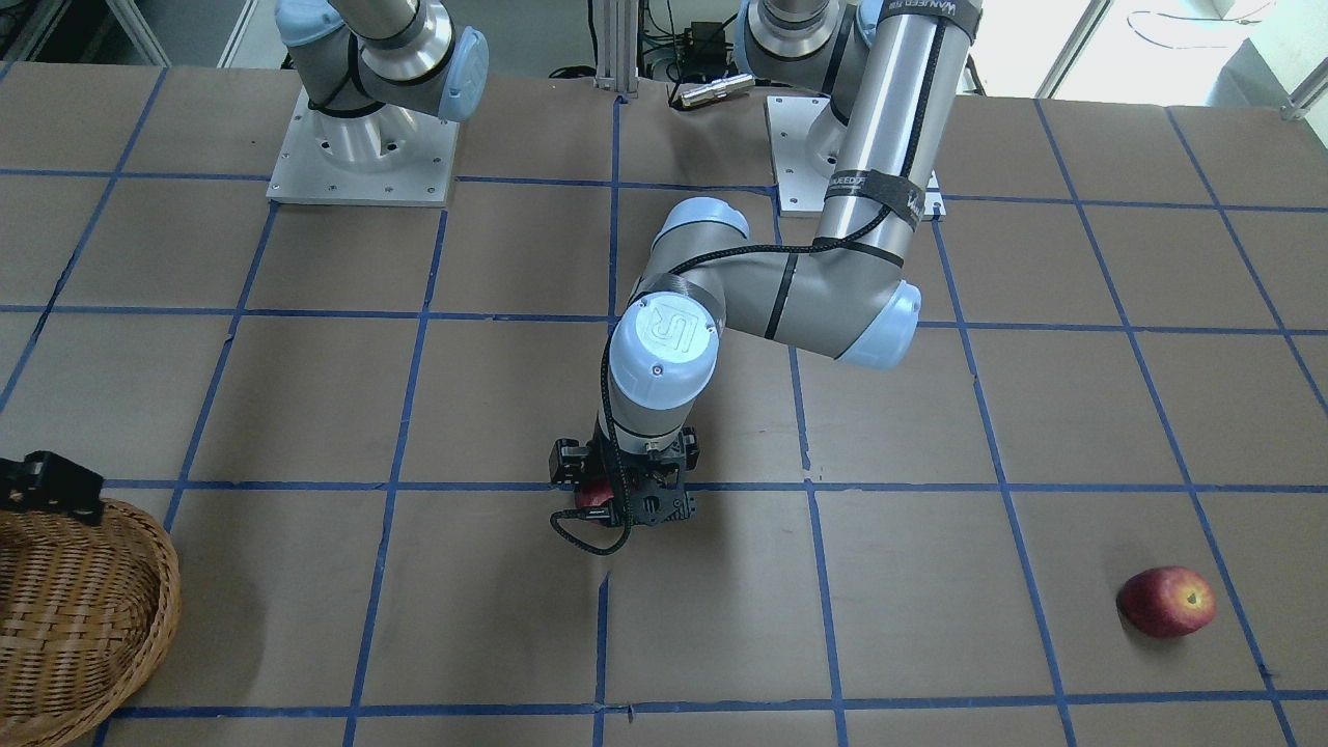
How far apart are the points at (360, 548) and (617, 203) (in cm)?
58.8
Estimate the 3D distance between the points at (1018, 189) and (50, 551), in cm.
134.6
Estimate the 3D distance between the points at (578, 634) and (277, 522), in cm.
36.4
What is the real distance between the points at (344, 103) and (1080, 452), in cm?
106.0
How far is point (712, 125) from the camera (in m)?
1.154
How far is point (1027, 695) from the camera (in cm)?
76.0
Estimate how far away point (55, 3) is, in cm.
233.8
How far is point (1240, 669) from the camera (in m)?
0.783
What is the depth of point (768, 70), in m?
0.974
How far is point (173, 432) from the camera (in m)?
0.862
